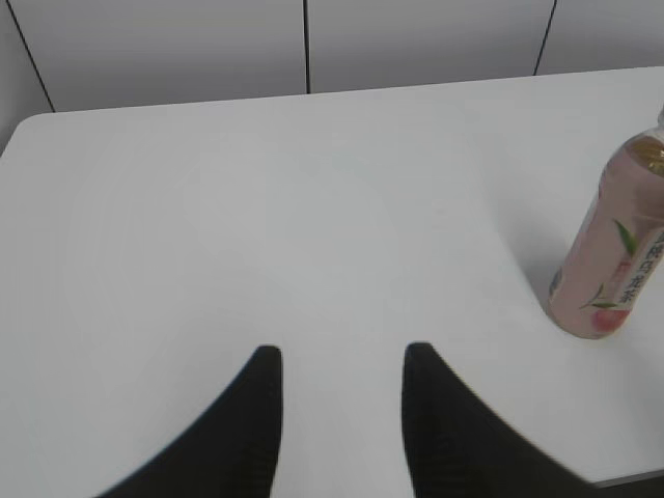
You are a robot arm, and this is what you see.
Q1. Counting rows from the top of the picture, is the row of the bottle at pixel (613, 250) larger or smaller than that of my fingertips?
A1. The row number is smaller for the bottle at pixel (613, 250).

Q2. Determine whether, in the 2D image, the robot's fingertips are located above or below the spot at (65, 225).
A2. In the 2D image, the robot's fingertips are below the spot at (65, 225).

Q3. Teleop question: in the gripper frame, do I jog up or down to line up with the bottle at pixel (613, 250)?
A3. The gripper should go down.

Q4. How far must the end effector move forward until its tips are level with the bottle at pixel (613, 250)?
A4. 235mm along the approach axis.

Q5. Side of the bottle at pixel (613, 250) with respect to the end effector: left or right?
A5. Confirmed: right.

